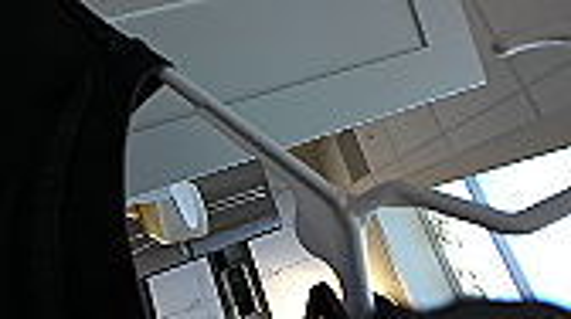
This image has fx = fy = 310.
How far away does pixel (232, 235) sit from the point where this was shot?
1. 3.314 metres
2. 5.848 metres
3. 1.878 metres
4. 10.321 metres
1. 3.314 metres
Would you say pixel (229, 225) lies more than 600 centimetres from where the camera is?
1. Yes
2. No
2. No
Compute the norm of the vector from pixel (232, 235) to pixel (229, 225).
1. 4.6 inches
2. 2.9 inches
1. 4.6 inches
